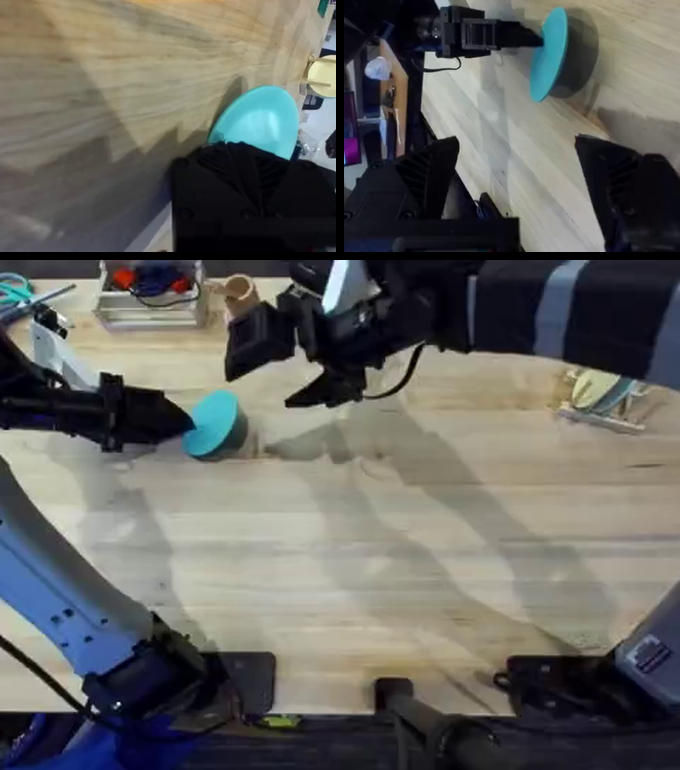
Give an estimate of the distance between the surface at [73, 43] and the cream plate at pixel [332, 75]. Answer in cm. It's about 77.6 centimeters.
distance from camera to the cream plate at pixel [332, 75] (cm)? Estimated at 68.4 centimeters.
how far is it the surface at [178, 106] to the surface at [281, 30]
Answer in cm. About 23.8 centimeters.
